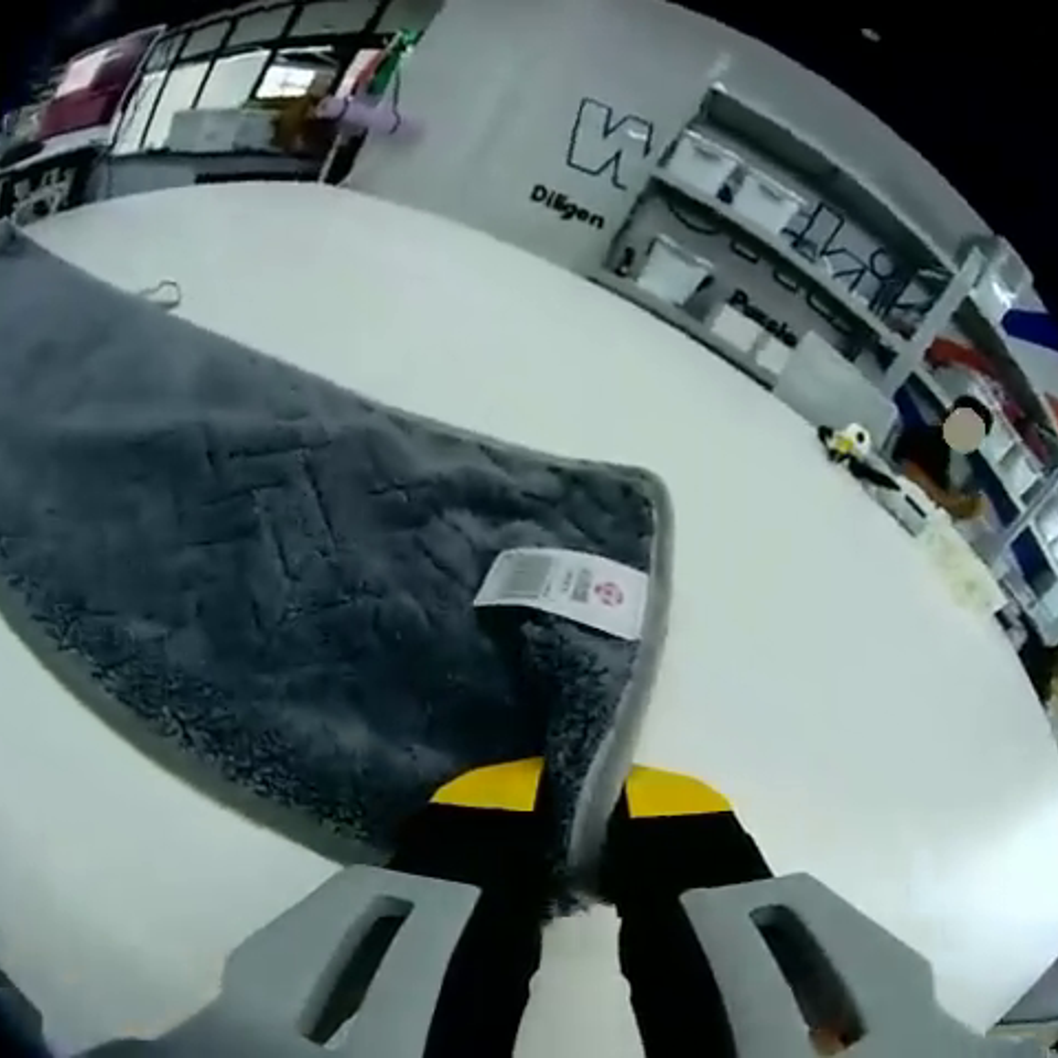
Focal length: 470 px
<question>I'm wondering how far the dark grey plush towel at x=243, y=549 is from the white label at x=591, y=589. Answer in mm. Format: JSON</question>
<answer>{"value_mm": 111}</answer>
<question>Guess how far the dark grey plush towel is from the lens. Answer in mm. Format: JSON</question>
<answer>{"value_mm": 121}</answer>
<question>How long is the white label at x=591, y=589, as best you can tell, in mm? Format: JSON</question>
<answer>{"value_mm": 49}</answer>
